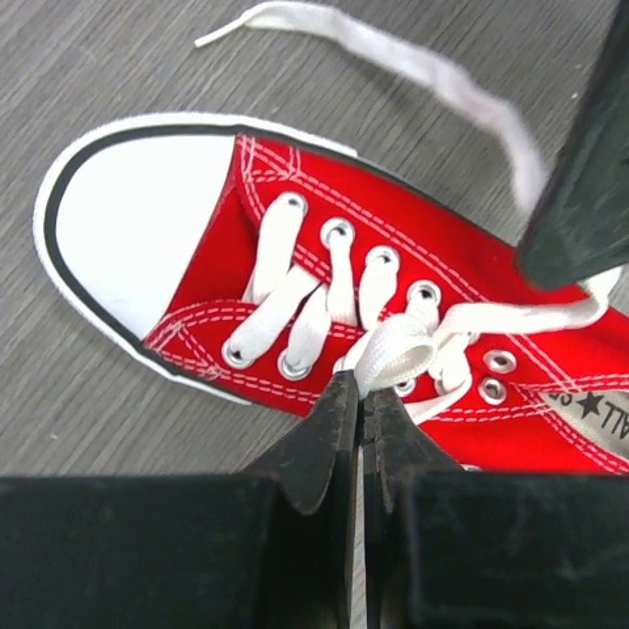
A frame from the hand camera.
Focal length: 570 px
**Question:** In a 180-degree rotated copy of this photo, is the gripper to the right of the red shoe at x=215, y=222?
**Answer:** No

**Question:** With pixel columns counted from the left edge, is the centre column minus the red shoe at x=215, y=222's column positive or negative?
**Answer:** Positive

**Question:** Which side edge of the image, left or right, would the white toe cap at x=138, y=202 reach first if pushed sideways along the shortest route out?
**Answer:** Left

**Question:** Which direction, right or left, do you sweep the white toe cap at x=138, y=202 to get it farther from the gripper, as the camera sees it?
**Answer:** Left

